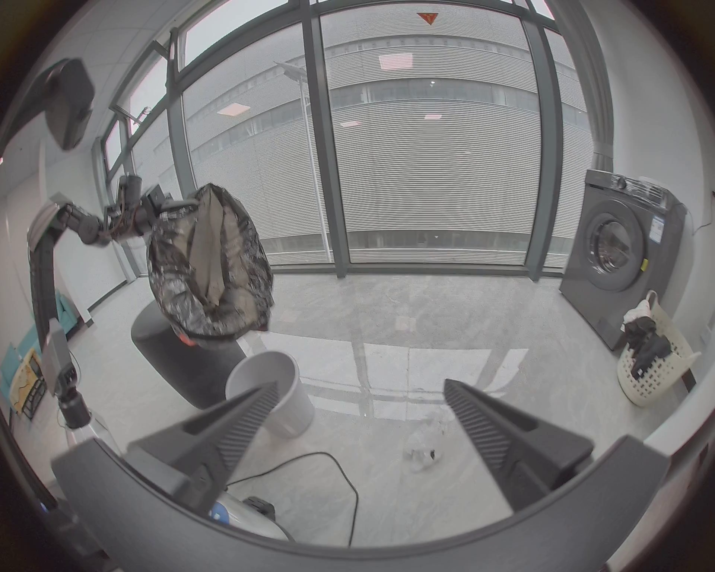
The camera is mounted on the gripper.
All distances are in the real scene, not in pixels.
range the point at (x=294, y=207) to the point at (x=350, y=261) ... 2.0 feet.
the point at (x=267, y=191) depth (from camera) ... 4.4 feet.
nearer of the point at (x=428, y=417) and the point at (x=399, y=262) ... The point at (x=428, y=417).
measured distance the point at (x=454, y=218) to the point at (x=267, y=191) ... 4.6 feet.
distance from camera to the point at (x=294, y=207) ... 4.4 feet.
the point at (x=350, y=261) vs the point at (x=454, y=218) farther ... The point at (x=350, y=261).
